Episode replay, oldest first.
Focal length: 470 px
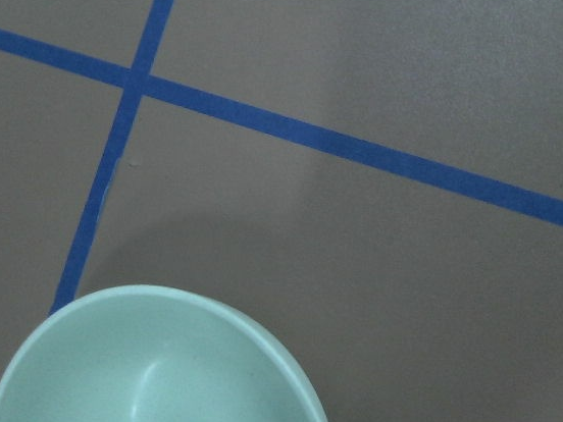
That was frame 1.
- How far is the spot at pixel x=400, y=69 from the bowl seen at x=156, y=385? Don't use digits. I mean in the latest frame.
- Seventeen centimetres.
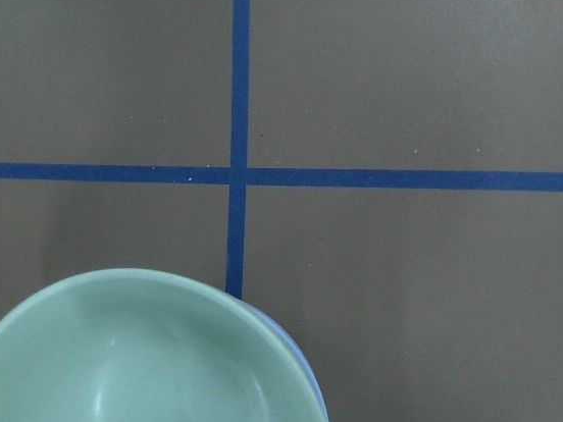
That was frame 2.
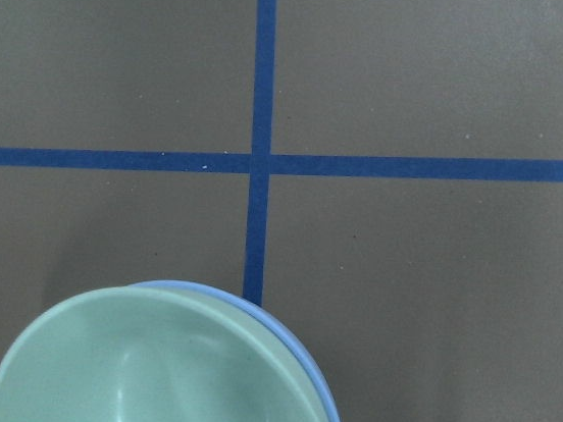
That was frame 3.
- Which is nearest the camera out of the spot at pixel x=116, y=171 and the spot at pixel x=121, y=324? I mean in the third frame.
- The spot at pixel x=121, y=324.
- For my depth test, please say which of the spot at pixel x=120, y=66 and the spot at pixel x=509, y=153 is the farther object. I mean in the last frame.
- The spot at pixel x=120, y=66.
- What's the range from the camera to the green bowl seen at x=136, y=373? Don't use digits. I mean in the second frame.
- Twenty-one centimetres.
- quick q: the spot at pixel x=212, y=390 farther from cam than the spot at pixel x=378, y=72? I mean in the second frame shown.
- No.
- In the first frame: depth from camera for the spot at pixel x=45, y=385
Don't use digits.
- Nineteen centimetres.
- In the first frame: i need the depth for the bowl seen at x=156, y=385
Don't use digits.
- Twenty centimetres.
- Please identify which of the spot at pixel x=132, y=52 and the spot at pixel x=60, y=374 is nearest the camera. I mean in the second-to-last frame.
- The spot at pixel x=60, y=374.
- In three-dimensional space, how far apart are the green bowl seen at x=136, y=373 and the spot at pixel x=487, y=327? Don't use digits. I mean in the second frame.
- Eighteen centimetres.
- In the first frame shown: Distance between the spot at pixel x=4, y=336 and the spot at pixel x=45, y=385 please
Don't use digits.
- Six centimetres.
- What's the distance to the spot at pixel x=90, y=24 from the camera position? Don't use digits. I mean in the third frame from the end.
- Twenty-three centimetres.
